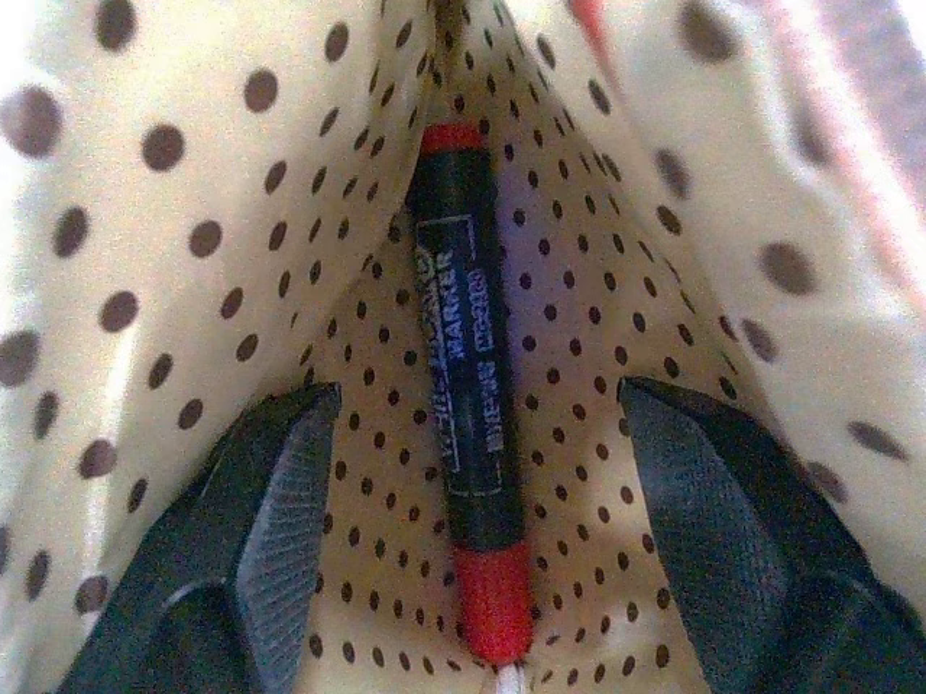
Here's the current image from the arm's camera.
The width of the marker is 0.7 inches.
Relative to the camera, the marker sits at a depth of 4.8 inches.
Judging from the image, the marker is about 4.9 inches long.
